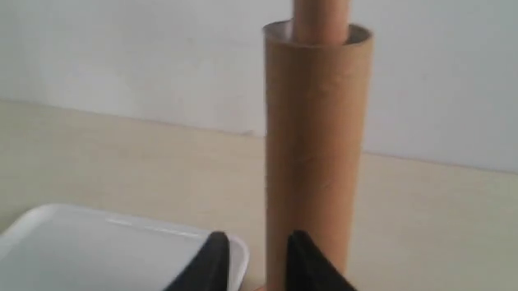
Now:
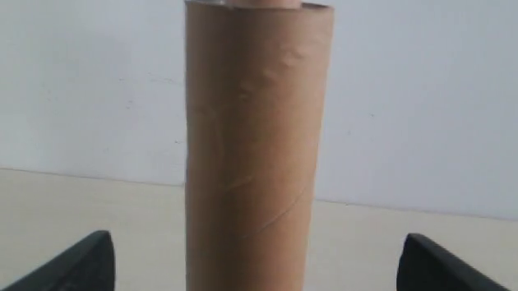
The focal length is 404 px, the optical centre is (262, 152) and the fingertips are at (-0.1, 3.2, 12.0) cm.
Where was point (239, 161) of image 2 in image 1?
[303, 144]
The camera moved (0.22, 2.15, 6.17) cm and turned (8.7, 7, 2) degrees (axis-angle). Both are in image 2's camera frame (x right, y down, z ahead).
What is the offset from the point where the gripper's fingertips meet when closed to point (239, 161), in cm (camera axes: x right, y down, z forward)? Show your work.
Match in image 1: (303, 144)
Lens distortion: small
Without the rotation = (303, 144) rotated by (-8.7, -7, -2) degrees = (254, 205)
Disparity in y = 205 - 161 = 44 px
Pixels from centre = 205 - 152 = 53 px
Depth = (focal length · move down - pixels from centre · move ahead) / disparity = (404 · 2.15 - 53 · 6.17) / 44 = (868.6 - 327.01) / 44 = 541.59 / 44 = 12.3 cm
Right of the camera = (x - centre x) · depth / focal length = (239 - 262) · 12.3 / 404 = -0.7 cm
Down from the camera = (y - centre y) · depth / focal length = (161 - 152) · 12.3 / 404 = 0.3 cm
From the fingertips = (right, down, depth) - fingertips = (-0.7, 0.3, 12.3) - (-0.1, 3.2, 12.0) = (-0.6, -2.9, 0.3) cm
If I closed now, would that point be between the fingertips? no
